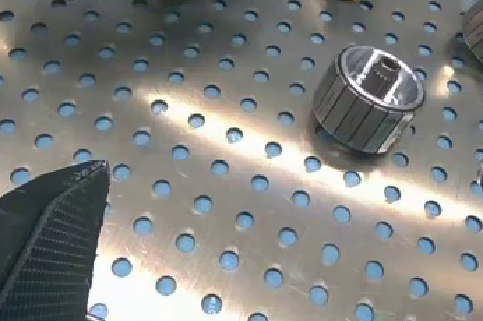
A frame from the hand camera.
teleop here, will the metal roller at (367,98) fit between the pads at 60mm open?
=> Yes.
The metal roller at (367,98) is how far from the camera?
=> 211mm.
